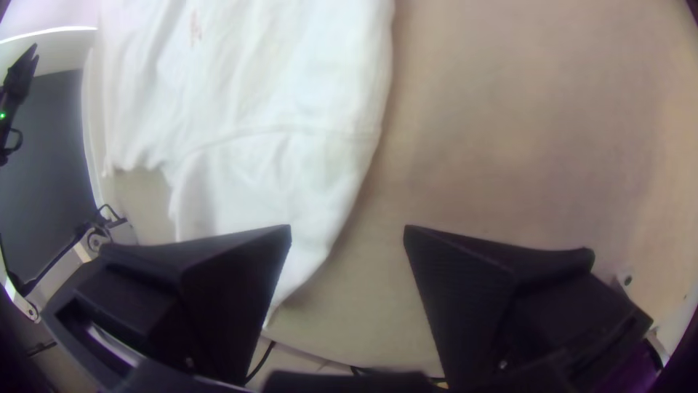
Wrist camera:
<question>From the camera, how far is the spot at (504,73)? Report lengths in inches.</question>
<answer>3.7 in, roughly.</answer>
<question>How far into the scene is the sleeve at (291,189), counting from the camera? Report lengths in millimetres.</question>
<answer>154 mm.</answer>
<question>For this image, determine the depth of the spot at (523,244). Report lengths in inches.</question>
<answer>That's 4.2 in.</answer>
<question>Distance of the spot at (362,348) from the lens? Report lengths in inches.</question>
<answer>About 6.7 in from the camera.</answer>
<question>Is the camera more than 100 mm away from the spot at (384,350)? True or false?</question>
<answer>true</answer>
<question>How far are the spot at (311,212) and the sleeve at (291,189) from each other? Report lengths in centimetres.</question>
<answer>About 1.9 cm, straight-line.</answer>
